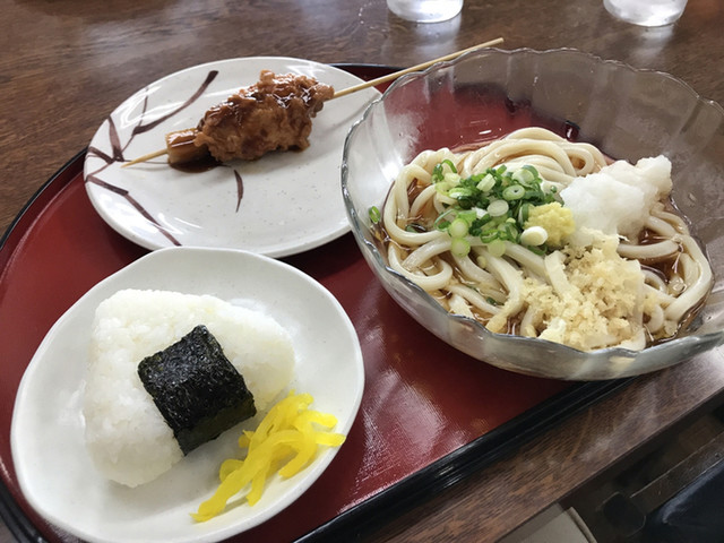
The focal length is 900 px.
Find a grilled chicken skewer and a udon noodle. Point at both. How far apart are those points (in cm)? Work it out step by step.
Grilled chicken skewer: at (266, 119), depth ≈ 50.0 cm
Udon noodle: at (548, 241), depth ≈ 40.7 cm
Gap in the image plane ≈ 15.4 cm
Depth gap = 50.0 − 40.7 = 9.3 cm
Total distance = √(gap in the image plane² + depth gap²) = √(15.4² + 9.3²) = 18.0 cm
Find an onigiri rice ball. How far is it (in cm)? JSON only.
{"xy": [151, 333], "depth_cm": 37.5}
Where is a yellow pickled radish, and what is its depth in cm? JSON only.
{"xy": [273, 451], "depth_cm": 36.1}
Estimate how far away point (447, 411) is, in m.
0.39
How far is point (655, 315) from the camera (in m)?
0.40
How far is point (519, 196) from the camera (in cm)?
41.2
